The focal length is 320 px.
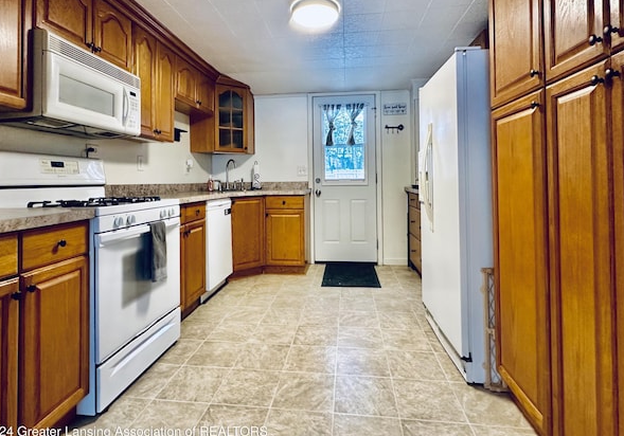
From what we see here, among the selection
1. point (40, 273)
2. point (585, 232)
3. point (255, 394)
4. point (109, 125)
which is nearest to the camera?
point (585, 232)

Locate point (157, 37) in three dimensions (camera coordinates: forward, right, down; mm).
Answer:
(2445, -1147, -1344)

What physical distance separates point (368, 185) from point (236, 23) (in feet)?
7.80

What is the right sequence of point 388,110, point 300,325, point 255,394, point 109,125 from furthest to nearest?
point 388,110 > point 300,325 > point 109,125 > point 255,394

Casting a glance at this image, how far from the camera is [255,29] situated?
95.9 inches

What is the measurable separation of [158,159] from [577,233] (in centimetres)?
306

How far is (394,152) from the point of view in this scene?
4026 mm

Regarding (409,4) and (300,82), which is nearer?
(409,4)

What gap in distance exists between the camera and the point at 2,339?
1.00 meters

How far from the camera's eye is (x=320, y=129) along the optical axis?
4.14 m

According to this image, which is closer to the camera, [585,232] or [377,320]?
[585,232]

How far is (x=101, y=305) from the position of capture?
139 centimetres

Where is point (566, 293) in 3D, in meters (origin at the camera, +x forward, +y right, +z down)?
(0.95, 0.76, 0.23)

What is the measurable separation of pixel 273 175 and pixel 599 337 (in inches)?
147

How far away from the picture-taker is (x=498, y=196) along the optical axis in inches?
53.6

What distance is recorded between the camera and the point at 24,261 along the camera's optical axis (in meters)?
1.08

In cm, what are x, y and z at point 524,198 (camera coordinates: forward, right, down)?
(114, 77, -7)

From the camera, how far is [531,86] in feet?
3.52

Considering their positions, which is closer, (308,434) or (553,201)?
(553,201)

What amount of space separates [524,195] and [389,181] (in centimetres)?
295

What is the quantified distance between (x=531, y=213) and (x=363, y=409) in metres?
1.04

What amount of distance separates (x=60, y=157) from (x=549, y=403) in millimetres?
2531

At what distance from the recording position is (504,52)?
1.26 metres
